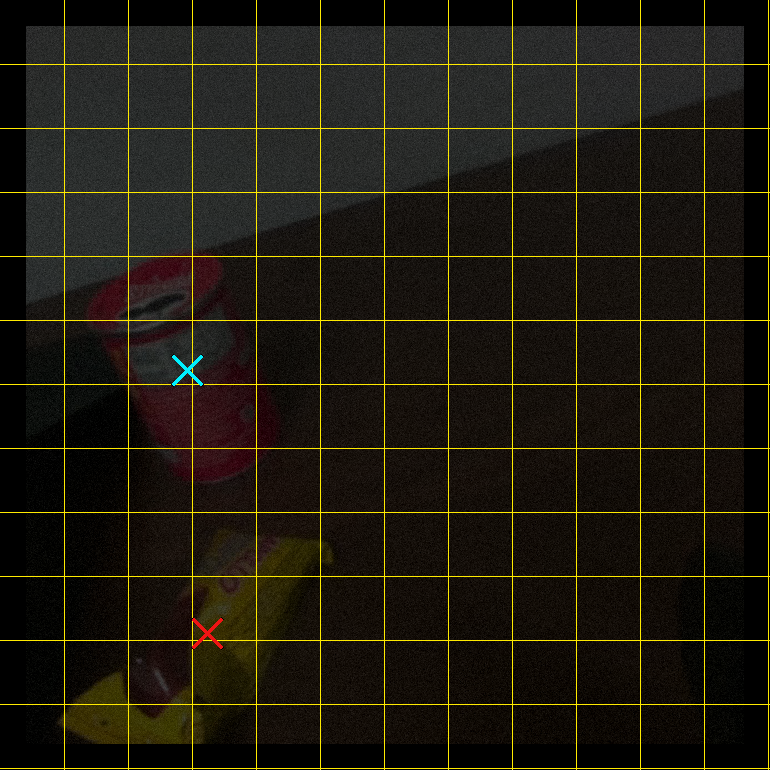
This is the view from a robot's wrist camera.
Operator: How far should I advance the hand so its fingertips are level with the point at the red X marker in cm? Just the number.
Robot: 12.9
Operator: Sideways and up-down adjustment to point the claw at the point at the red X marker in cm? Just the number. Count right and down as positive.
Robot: -4.2, 14.2
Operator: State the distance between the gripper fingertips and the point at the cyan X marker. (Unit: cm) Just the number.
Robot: 25.8
